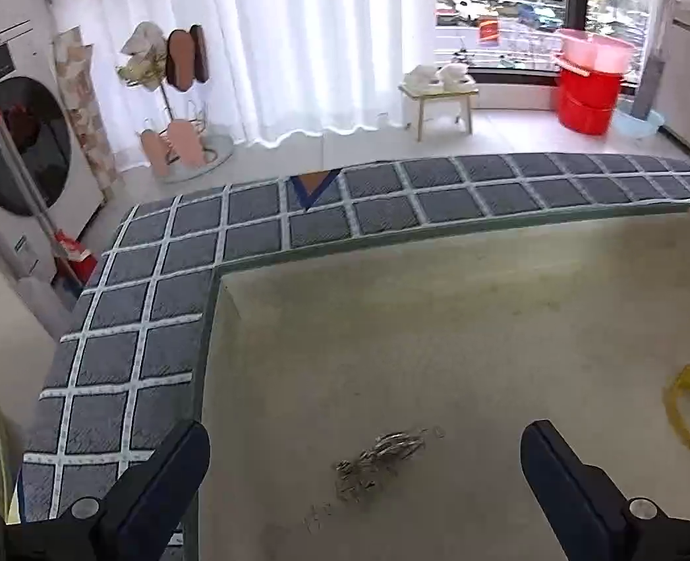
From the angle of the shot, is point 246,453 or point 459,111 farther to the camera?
point 459,111

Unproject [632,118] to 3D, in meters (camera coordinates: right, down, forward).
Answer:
(1.333, -0.796, 1.450)

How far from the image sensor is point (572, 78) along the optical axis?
1398 millimetres

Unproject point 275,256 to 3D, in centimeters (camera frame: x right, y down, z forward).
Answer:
(-3.3, -1.1, 18.8)

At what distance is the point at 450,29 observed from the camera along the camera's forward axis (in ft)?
4.968

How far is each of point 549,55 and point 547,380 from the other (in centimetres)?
204.1

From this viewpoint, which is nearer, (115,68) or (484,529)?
(484,529)

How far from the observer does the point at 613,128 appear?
5.114ft

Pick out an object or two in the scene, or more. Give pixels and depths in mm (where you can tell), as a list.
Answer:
- beige tray (491,237): 189 mm
- stool (438,91): 1401 mm
- silver chain necklace (379,461)

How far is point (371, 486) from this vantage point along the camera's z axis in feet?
0.438

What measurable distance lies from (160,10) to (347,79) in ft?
2.797

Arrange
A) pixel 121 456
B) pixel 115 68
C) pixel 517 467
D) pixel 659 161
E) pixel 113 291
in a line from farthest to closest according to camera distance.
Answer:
1. pixel 115 68
2. pixel 659 161
3. pixel 113 291
4. pixel 121 456
5. pixel 517 467

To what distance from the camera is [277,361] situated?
0.180m

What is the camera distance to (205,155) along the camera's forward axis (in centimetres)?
156.5

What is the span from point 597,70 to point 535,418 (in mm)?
1771

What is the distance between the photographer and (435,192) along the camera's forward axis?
0.266 meters

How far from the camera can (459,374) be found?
0.163 meters

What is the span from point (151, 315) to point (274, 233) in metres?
0.092
